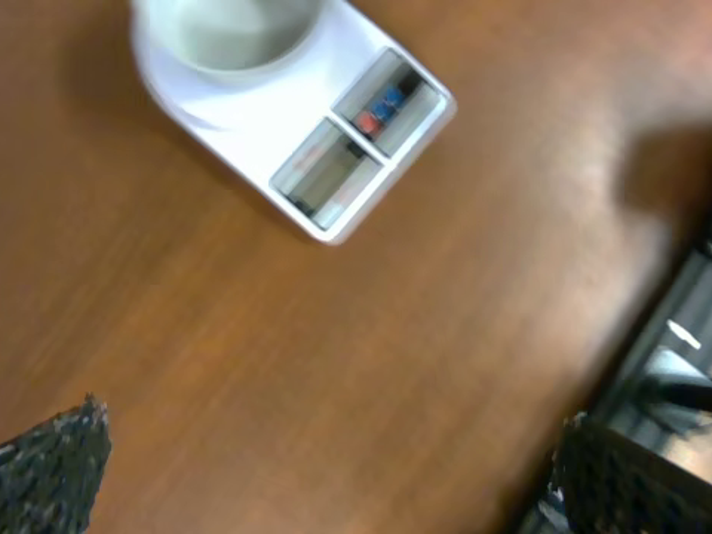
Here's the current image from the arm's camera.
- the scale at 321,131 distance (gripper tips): 291 millimetres.
